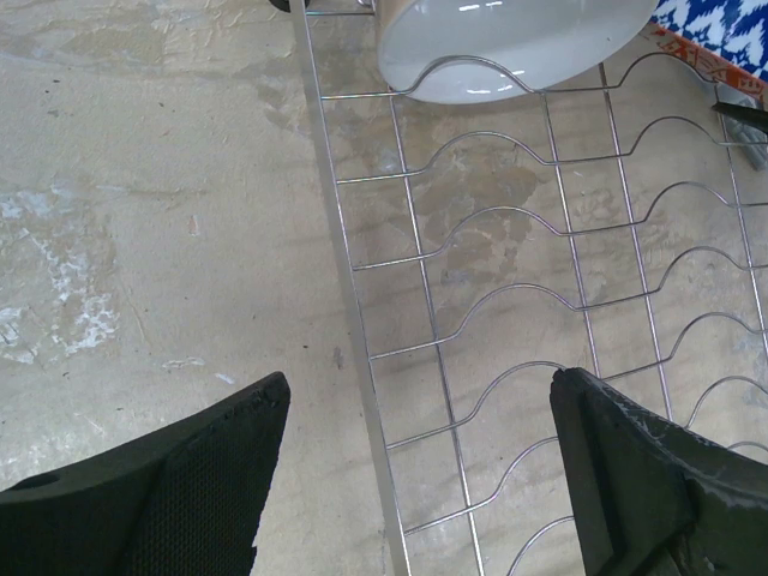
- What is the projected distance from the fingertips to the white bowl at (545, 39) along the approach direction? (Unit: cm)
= 18.9
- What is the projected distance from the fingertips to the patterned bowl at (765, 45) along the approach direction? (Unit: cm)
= 14.5
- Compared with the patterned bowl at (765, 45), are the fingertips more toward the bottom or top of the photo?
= bottom
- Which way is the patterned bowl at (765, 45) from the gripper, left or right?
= right
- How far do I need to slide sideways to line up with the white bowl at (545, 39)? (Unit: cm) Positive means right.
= 5.3
